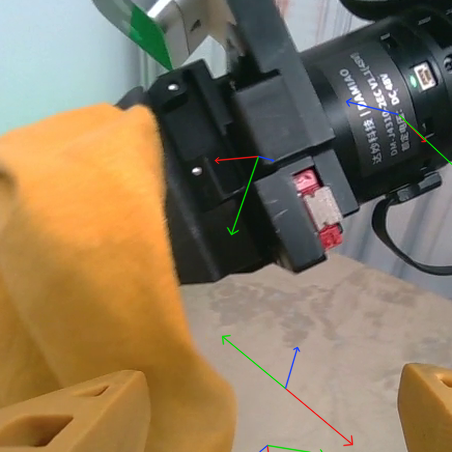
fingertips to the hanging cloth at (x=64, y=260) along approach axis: 0.8 cm.
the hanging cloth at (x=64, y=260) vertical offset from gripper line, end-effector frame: 2.8 cm up.
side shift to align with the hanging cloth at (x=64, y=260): 4.6 cm left.
